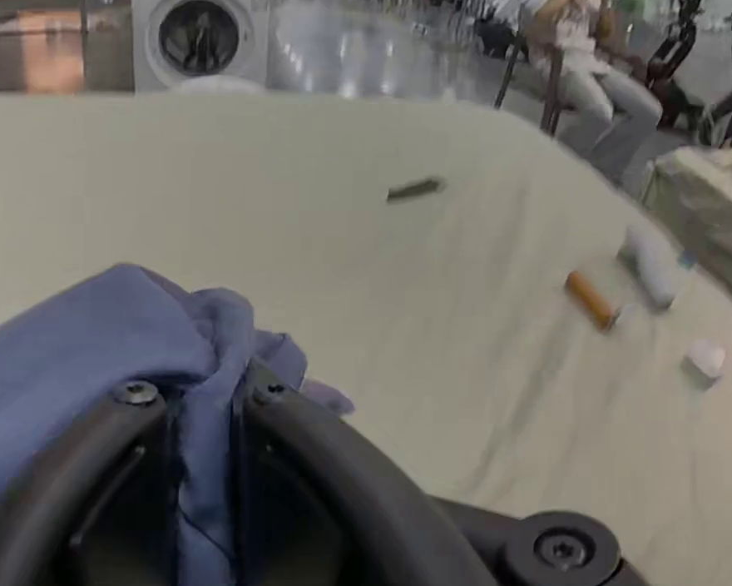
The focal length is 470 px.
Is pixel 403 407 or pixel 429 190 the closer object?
pixel 403 407

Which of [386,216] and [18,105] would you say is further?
[18,105]

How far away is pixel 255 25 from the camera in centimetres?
172.1

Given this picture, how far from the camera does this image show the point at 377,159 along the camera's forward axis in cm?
70.2

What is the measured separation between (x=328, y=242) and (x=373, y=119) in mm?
424

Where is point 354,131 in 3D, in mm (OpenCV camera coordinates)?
(-13, -270, 778)

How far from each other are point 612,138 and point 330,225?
6.082ft

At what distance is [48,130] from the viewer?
61.1 centimetres

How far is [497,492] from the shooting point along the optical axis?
32.7cm

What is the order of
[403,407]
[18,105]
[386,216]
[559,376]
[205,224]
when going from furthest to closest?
[18,105], [386,216], [205,224], [559,376], [403,407]

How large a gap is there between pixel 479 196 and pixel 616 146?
1646mm

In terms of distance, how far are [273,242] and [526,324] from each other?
10.81 inches

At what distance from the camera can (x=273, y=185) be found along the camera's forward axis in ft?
1.937

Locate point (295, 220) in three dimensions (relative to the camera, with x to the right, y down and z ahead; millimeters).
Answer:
(-81, -84, 540)

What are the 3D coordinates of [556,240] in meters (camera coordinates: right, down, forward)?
(0.251, -0.055, 0.604)

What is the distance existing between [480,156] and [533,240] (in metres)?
0.240

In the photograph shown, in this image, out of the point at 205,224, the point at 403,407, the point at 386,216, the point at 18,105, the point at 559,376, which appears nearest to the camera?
the point at 403,407

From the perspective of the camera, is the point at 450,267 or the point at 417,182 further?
the point at 417,182

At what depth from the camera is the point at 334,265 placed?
1.596ft

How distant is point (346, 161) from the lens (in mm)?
681

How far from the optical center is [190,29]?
1718 mm

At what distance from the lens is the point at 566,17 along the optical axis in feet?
5.798

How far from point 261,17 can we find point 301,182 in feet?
4.993
